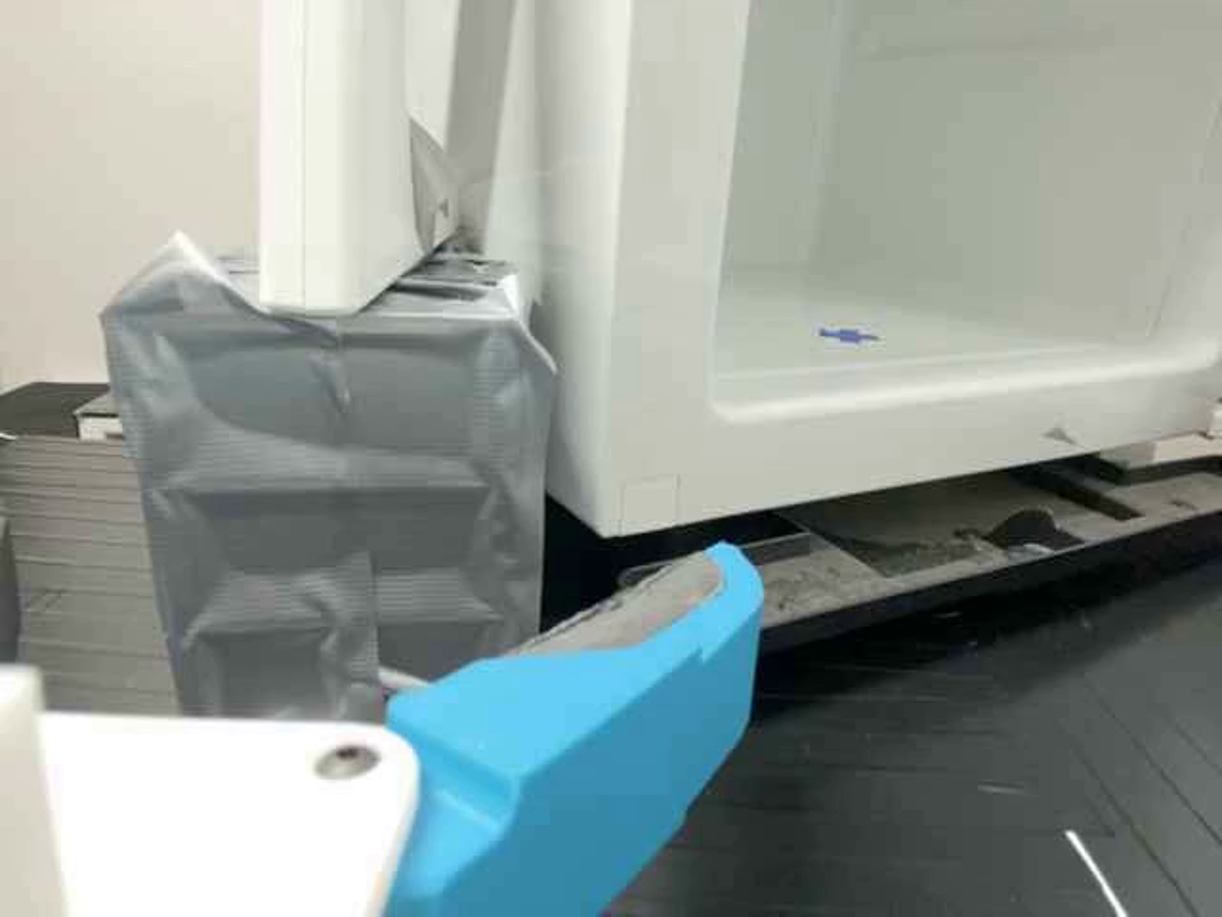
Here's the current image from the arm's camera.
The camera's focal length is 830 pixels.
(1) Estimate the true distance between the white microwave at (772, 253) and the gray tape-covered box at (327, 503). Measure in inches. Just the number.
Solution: 15.3
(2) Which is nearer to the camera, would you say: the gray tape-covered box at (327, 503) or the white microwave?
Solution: gray tape-covered box
